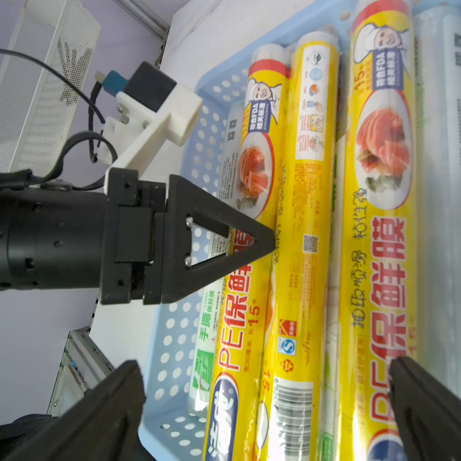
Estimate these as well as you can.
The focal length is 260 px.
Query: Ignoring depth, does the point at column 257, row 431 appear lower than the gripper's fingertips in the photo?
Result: Yes
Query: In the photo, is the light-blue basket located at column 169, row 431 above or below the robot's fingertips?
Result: Below
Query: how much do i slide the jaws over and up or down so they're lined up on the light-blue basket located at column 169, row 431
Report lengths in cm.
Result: 8.3 centimetres to the left, 16.2 centimetres down
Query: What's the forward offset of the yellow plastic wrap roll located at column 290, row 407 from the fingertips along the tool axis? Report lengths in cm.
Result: Around 3.1 centimetres
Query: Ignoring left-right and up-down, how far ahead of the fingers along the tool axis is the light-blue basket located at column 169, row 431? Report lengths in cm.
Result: Around 6.3 centimetres
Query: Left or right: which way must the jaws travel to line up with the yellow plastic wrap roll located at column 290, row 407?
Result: Right
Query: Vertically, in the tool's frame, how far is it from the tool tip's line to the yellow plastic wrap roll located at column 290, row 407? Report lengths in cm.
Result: 7.2 centimetres down
